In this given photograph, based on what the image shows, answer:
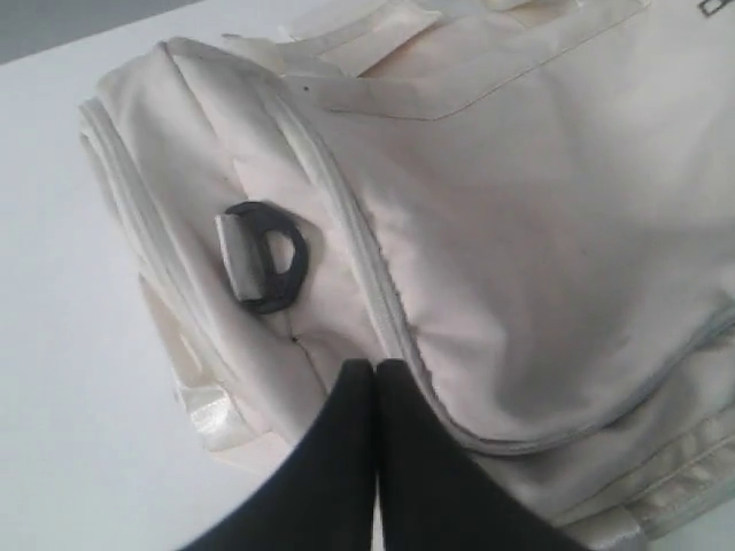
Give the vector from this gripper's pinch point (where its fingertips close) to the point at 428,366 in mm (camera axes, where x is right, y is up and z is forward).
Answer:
(25, -18, 121)

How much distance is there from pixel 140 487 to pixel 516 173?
1.005 feet

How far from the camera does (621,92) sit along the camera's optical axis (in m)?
0.38

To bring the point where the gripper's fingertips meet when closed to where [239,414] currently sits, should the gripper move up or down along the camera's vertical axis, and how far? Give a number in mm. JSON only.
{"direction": "down", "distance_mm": 68}

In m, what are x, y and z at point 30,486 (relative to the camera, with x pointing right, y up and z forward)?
(-0.210, -0.148, 0.358)

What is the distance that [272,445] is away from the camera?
1.112 feet

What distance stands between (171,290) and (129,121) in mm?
86

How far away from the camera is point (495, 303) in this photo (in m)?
0.25

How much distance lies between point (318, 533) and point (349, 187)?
8.00 inches

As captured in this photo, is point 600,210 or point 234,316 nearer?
point 234,316

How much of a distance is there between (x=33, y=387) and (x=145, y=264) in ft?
0.69

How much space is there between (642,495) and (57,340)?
14.66 inches

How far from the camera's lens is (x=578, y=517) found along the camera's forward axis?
236mm

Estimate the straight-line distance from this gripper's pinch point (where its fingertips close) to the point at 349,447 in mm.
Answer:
38

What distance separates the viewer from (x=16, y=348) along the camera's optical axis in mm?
398

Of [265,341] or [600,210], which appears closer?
[265,341]

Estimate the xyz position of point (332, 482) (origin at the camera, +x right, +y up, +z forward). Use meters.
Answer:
(-0.004, -0.030, 0.073)

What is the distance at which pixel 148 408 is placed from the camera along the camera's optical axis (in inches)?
15.04

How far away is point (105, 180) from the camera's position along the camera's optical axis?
0.26 metres

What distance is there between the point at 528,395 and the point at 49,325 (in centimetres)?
33.7

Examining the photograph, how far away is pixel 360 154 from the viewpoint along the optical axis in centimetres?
27.5

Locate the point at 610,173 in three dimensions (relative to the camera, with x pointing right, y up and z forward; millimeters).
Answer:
(150, 47, 350)

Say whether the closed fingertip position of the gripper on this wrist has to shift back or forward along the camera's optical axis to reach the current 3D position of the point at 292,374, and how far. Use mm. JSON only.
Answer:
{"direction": "forward", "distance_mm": 108}

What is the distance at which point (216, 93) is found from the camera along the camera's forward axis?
0.26 m

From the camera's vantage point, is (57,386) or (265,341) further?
(57,386)
